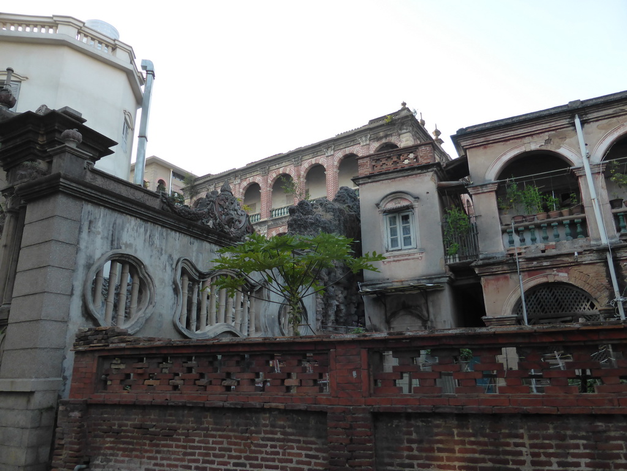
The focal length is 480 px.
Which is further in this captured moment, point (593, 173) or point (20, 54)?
point (20, 54)

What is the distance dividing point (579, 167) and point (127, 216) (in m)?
12.3

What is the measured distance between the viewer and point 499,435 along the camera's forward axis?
421 cm

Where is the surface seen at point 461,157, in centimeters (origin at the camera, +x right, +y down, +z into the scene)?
(498, -261, 1612)

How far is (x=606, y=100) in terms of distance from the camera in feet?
44.9

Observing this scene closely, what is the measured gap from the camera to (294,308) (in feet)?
24.6

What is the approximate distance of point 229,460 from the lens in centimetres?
516

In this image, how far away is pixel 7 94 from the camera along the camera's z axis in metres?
9.59

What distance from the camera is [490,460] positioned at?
4.19 m

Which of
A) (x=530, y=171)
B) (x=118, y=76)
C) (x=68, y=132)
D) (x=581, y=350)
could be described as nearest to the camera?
(x=581, y=350)

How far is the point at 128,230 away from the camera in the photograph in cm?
814

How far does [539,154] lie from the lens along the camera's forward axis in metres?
15.4

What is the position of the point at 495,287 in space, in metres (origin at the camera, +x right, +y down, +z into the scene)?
(5.33, 1.52, 14.04)

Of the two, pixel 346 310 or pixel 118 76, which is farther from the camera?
pixel 118 76

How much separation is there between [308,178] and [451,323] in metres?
19.8

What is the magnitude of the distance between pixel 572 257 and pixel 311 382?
35.9 ft

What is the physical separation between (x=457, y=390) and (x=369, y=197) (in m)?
13.2

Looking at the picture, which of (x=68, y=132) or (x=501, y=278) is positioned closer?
(x=68, y=132)

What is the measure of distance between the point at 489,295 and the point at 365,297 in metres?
4.29

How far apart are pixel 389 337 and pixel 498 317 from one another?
9.88 metres

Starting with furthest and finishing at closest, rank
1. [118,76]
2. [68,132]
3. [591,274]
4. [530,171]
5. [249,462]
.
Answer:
[118,76] → [530,171] → [591,274] → [68,132] → [249,462]

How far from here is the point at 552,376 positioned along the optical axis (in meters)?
4.19

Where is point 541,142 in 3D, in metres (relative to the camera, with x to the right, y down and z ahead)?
(6.93, -2.82, 14.55)
